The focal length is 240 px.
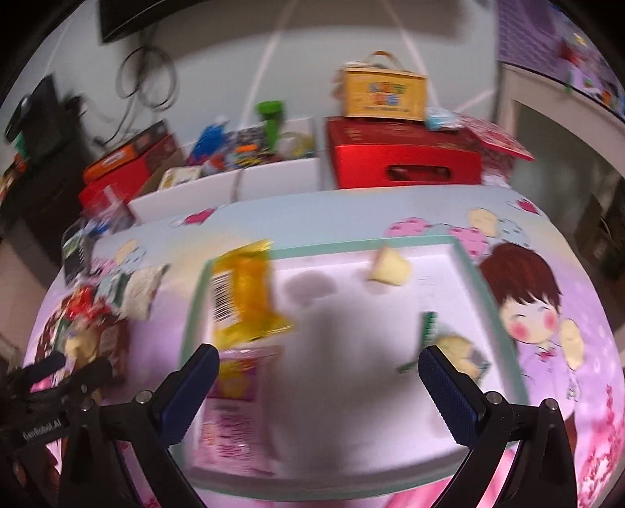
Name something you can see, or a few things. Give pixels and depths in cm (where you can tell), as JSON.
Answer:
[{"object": "green-edged wrapped cake", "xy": [449, 352]}, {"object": "small jelly cup", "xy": [389, 268], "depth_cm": 22.6}, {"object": "pink packet", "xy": [234, 399], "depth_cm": 15.2}, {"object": "yellow packet", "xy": [242, 293], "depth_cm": 20.2}]

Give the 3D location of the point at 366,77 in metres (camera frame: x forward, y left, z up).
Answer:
(0.406, -0.115, 0.457)

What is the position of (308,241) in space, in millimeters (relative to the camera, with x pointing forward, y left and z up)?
(305, 10, 44)

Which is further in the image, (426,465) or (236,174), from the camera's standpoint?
(236,174)

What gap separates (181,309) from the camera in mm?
252

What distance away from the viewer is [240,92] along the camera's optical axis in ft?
1.631

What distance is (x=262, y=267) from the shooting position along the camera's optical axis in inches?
9.32

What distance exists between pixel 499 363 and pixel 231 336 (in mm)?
252

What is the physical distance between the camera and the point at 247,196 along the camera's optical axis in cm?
41.3

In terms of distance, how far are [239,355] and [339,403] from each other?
92 millimetres

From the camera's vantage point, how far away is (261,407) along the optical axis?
157 millimetres

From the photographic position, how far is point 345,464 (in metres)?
0.144

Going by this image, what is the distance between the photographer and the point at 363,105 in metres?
0.465

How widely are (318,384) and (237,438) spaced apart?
0.083m

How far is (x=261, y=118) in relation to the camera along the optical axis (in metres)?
0.565

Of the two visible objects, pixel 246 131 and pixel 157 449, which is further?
pixel 246 131

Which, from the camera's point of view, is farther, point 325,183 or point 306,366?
point 325,183

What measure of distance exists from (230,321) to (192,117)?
2.229ft
